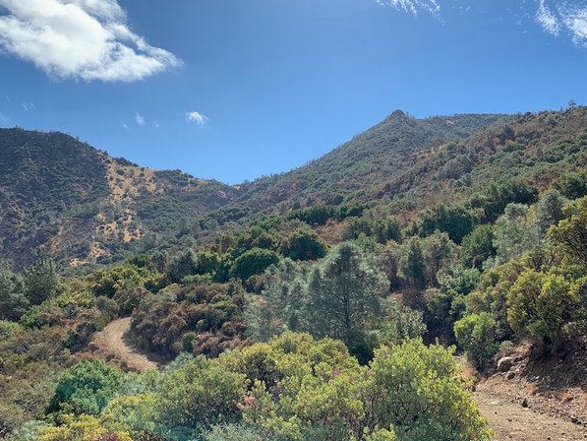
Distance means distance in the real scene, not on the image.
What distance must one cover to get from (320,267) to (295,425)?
1804 centimetres

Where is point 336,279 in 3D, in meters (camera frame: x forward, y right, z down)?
(25.94, 2.46, 3.33)

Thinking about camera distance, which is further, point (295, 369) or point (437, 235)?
point (437, 235)

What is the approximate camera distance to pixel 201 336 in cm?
3391

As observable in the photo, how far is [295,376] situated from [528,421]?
289 inches

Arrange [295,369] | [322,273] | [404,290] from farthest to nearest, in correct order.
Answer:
1. [404,290]
2. [322,273]
3. [295,369]

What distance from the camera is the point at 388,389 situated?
9853mm

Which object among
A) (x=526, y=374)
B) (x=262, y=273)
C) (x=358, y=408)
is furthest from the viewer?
(x=262, y=273)

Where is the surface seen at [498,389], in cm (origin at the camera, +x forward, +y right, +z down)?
(1663, 750, 618)

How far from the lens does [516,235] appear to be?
30678 millimetres

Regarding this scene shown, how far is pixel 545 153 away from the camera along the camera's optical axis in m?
66.1

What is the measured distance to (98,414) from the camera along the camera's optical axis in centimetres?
1643

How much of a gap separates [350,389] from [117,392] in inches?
454

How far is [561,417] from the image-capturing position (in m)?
13.1

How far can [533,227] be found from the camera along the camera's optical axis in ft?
96.8

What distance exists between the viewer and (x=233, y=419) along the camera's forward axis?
11771 millimetres

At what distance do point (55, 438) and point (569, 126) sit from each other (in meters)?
85.9

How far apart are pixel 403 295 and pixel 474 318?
1878 centimetres

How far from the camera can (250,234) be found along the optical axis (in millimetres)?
58706

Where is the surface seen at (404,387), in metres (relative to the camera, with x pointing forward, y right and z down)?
(9.51, 2.32, 3.48)

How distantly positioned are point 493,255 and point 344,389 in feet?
109

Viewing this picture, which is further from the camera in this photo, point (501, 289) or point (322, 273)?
point (322, 273)

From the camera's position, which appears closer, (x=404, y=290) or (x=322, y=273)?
(x=322, y=273)
